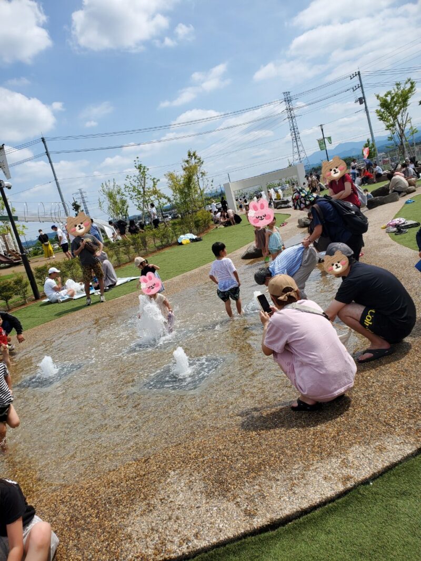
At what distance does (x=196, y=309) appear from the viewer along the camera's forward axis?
9.16 m

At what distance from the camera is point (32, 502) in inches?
138

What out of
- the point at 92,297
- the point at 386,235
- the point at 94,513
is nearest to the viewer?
the point at 94,513

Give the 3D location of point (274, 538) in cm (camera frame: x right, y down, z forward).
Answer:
(38, 152, 245)

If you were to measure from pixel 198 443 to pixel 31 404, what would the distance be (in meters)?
3.49

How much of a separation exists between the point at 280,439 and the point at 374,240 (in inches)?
356

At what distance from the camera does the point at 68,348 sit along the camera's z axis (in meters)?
8.60

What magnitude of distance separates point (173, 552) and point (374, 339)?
284 cm

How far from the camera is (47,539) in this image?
2602mm

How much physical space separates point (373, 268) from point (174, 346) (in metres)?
3.81

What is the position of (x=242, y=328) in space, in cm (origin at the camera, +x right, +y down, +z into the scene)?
(55, 81, 701)

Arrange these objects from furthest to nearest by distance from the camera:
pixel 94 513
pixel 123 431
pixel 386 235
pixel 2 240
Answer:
pixel 2 240 → pixel 386 235 → pixel 123 431 → pixel 94 513

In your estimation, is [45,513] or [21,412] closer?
[45,513]

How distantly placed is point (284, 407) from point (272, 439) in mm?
612

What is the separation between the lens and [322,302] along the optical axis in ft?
23.6

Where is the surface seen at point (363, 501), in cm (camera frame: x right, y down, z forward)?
(94, 135, 254)

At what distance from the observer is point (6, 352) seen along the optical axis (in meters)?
8.13

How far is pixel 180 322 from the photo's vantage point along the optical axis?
838 centimetres

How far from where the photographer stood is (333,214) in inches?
227

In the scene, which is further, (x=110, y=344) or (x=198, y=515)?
(x=110, y=344)

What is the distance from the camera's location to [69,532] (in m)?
2.90

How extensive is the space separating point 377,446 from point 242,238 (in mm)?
18108
